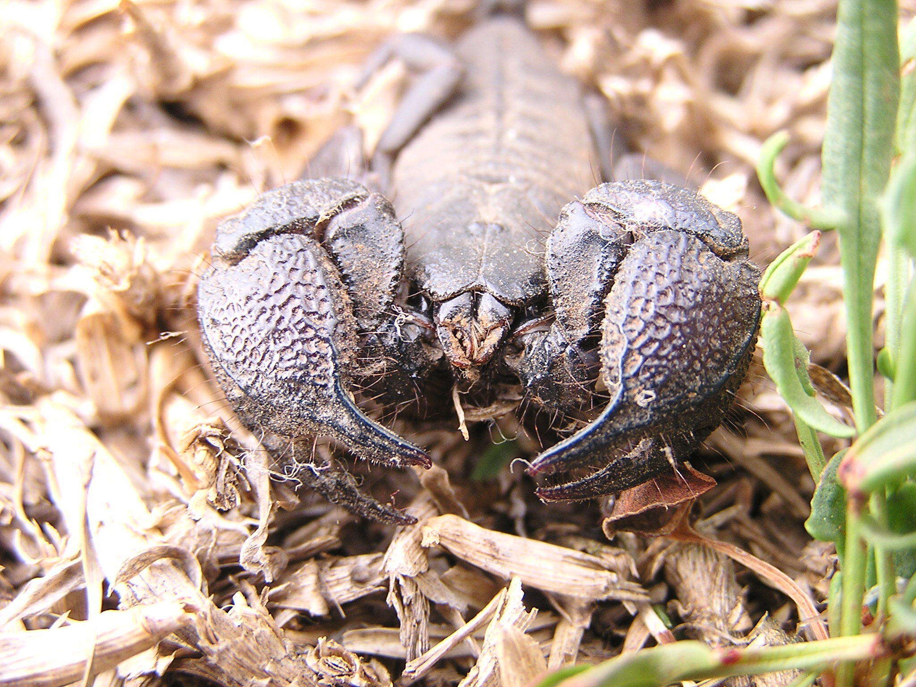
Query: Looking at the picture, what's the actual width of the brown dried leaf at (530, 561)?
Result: 0.004 metres
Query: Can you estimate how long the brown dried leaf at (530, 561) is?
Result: 0.020 metres
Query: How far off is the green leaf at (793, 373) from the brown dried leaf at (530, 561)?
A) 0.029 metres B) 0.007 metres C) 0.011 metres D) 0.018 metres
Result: A
